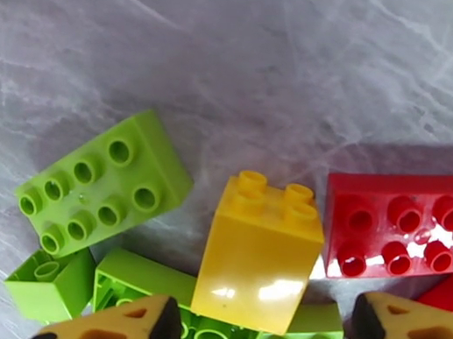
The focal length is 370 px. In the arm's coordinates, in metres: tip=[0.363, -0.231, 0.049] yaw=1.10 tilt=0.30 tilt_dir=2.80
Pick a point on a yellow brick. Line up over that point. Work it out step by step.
Yellow brick: pixel (258, 251)
Spot straight below the gripper: (277, 285)
Error right in the picture ≈ -0.005 m
Error up in the picture ≈ 0.012 m
Picture right, in the arm's axes = (cos(yaw), sin(yaw)) = (cos(1.10), sin(1.10)) = (0.454, 0.891)
Picture up, in the arm's axes = (-sin(yaw), cos(yaw)) = (-0.891, 0.454)
Move = error right · picture right + error up · picture up = -0.005 · (0.454, 0.891) + 0.012 · (-0.891, 0.454) = (-0.013, 0.001) m
Target = tip + move = (0.363, -0.231) + (-0.013, 0.001) = (0.350, -0.230) m
Length of the move = √((-0.013)² + 0.001²) = 0.013 m
Lined up before the move (within 0.02 m)? 0.013 < 0.02, so yes
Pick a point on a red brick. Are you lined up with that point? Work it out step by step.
Red brick: pixel (414, 222)
Spot straight below the gripper: (277, 285)
Error right in the picture ≈ 0.044 m
Error up in the picture ≈ 0.016 m
Picture right, in the arm's axes = (cos(yaw), sin(yaw)) = (cos(1.10), sin(1.10)) = (0.454, 0.891)
Picture up, in the arm's axes = (-sin(yaw), cos(yaw)) = (-0.891, 0.454)
Move = error right · picture right + error up · picture up = 0.044 · (0.454, 0.891) + 0.016 · (-0.891, 0.454) = (0.006, 0.046) m
Target = tip + move = (0.363, -0.231) + (0.006, 0.046) = (0.369, -0.185) m
Length of the move = √(0.006² + 0.046²) = 0.046 m
Lined up (within 0.02 m)? 0.046 ≥ 0.02, so no
